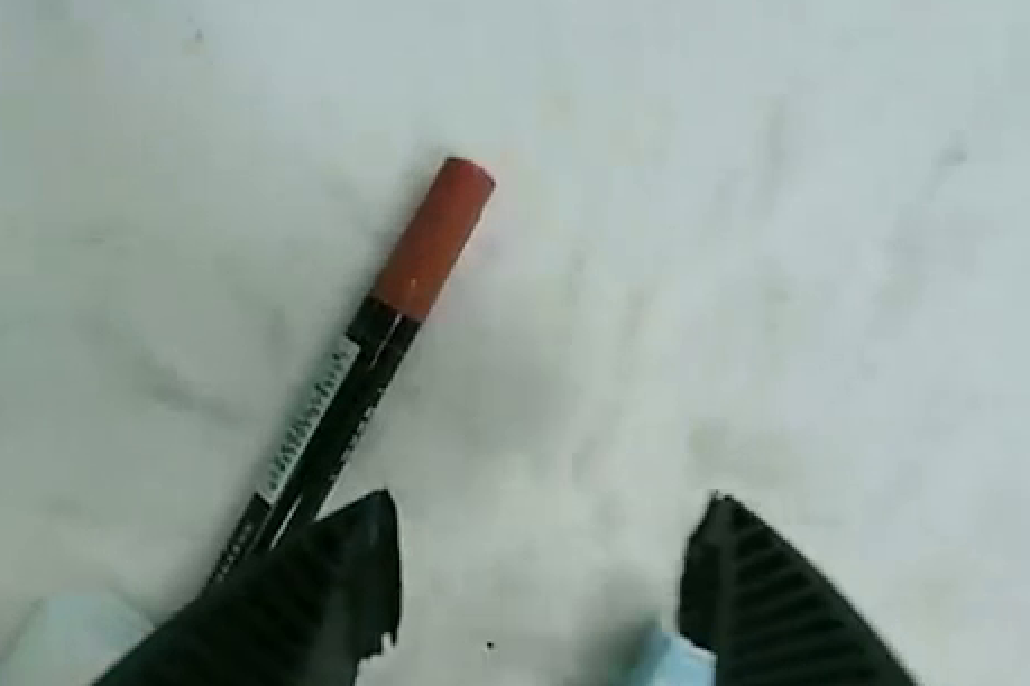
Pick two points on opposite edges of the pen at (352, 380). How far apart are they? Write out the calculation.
Actual size ≈ 1.1 cm
Edges: (321, 364), (380, 396)
Size in pixels = √((380 − 321)² + (396 − 364)²) = 67 px
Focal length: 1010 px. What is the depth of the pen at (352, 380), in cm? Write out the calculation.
Distance = focal length × actual size ÷ size in pixels = 1010 × 1.1 ÷ 67 = 16.6 cm
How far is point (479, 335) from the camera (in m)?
0.164
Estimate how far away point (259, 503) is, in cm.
15.9
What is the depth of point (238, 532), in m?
0.161
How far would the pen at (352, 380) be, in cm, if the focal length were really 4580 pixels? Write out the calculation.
Distance = focal length × actual size ÷ size in pixels = 4580 × 1.1 ÷ 67 = 75.2 cm
